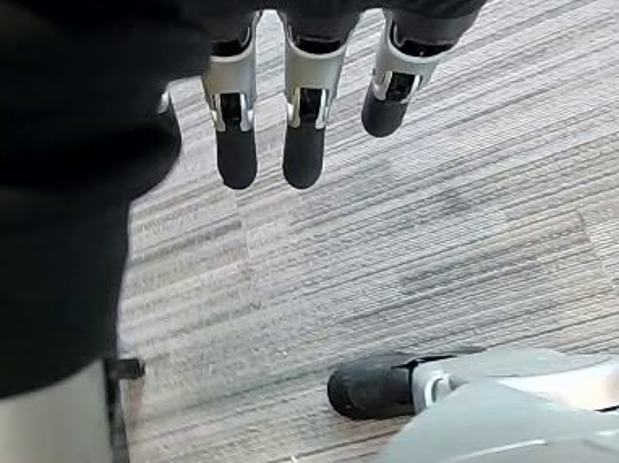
**Point (323, 93) further away than point (402, 232)? Return a boolean.**
false

**Estimate, in the real 3D scene, the distance from point (323, 93) to point (402, 232). Answer in inches. Leave out the unit.**
15.5

**nearer the camera? point (375, 2) or point (516, 52)**
point (375, 2)

**Estimate how far from the lens point (146, 352) is. Answer in inches. Leave out the unit.**
22.6

**Give me the range from the camera to point (347, 162). Answer in inches. Leave out the unit.**
21.8

**Quick one: depth of point (456, 305) in inches? Leave out the unit.**
19.6

